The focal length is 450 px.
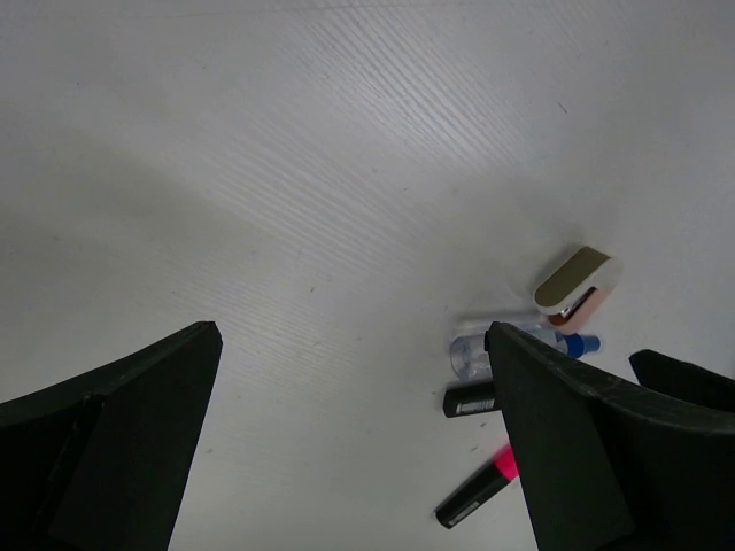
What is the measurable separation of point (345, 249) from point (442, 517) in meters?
0.28

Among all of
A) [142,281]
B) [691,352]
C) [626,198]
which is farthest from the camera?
[691,352]

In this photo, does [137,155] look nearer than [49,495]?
No

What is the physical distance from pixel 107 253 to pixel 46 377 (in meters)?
0.08

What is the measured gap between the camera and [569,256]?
1.093ft

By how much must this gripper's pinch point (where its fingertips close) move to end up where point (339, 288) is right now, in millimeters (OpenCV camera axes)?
(-13, -12, 126)

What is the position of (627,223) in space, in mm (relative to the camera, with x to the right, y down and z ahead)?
(197, -45, 341)

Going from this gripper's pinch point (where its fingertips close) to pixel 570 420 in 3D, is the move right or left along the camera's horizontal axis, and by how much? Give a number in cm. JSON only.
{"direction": "right", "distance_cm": 4.6}

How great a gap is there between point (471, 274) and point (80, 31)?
246 mm

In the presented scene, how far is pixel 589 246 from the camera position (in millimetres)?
337

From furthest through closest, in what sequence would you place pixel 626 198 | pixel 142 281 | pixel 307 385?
pixel 626 198
pixel 307 385
pixel 142 281

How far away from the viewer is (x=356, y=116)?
0.23 m

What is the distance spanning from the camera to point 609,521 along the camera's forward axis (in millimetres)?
77

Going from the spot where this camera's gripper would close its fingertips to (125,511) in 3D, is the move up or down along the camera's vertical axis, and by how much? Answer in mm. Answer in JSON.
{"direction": "down", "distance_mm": 32}

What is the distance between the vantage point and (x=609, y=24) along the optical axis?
26.6cm

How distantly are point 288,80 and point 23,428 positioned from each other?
192mm

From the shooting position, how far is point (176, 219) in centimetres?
22.5

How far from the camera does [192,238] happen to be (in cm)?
23.1

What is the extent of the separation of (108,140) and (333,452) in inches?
9.79

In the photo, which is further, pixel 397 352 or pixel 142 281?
pixel 397 352

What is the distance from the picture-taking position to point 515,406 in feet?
0.41

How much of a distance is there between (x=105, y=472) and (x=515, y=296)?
292 millimetres

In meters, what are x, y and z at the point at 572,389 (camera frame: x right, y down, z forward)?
(0.041, 0.022, 0.090)

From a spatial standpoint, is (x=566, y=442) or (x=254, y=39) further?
(x=254, y=39)

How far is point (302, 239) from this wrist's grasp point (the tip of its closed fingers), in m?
0.12

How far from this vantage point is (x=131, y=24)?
0.19 metres

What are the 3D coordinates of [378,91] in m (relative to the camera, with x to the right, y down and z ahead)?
(0.004, -0.100, 0.234)
